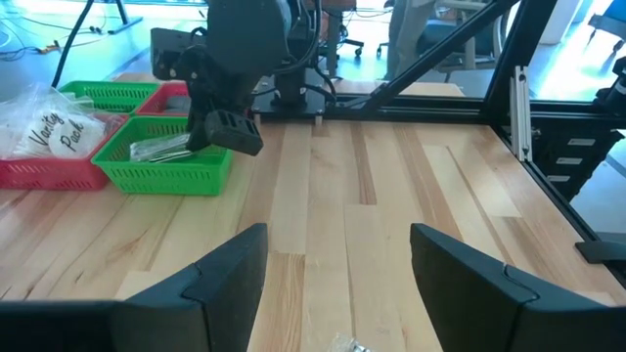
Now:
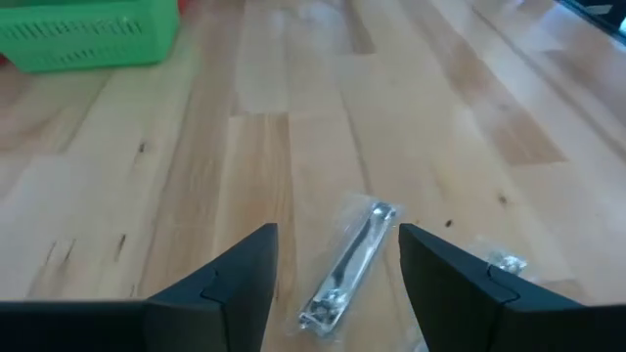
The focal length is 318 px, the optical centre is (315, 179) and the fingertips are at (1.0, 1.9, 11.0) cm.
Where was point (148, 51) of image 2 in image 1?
[211, 188]
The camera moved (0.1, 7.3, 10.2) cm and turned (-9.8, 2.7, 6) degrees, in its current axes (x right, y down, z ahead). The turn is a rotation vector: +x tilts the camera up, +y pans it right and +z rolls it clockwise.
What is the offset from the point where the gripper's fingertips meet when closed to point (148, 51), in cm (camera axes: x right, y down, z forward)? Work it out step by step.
In image 1: (211, 188)
Lens distortion: small
Without the rotation = (211, 188) rotated by (9.8, -2.7, -6) degrees = (192, 145)
Shift in y = 145 - 51 = 94 px
Pixels from centre = 145 - 179 = -34 px
Depth = (focal length · move down - pixels from centre · move ahead) / shift = (318 · 7.3 - (-34) · 10.2) / 94 = (2321.4 - (-346.8)) / 94 = 2668.2 / 94 = 28.4 cm
Right of the camera ≈ -15.1 cm
Down from the camera ≈ -11.6 cm
Offset = (right, down, depth) - fingertips = (-15.1, -11.6, 28.4) - (1.0, 1.9, 11.0) = (-16.1, -13.5, 17.4) cm
Would closing now pinch that exact spot? no
